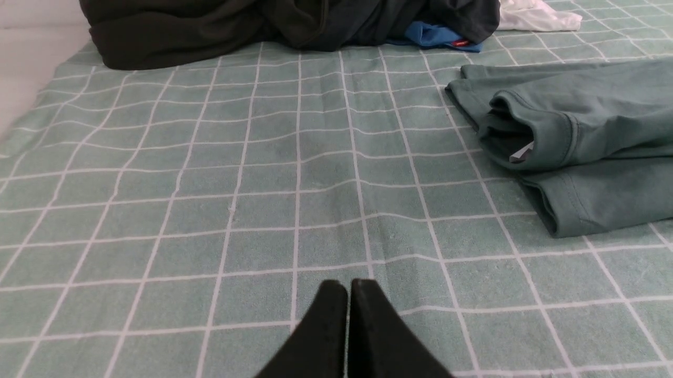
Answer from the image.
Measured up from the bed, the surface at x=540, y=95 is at 4.1cm.
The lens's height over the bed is 22.4cm.
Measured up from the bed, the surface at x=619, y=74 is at 3.6cm.
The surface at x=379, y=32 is 1.8cm above the bed.
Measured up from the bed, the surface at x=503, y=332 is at 0.0cm.
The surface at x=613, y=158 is 2.7cm above the bed.
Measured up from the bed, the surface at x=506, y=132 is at 2.8cm.
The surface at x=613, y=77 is 3.7cm above the bed.
